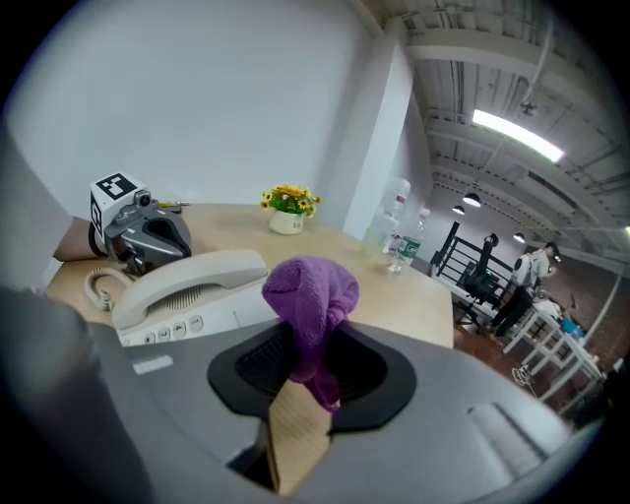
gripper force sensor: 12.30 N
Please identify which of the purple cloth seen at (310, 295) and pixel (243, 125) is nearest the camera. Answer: the purple cloth seen at (310, 295)
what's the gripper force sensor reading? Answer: the gripper force sensor reads 12.30 N.
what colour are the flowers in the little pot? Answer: mostly yellow
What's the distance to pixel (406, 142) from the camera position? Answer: around 185.5 cm
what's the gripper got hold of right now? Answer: it's holding a soft, fuzzy cloth between its fingers.
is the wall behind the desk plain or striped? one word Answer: plain
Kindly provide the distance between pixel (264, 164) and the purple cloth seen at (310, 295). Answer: around 90.0 cm
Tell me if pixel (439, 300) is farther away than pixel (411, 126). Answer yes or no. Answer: no
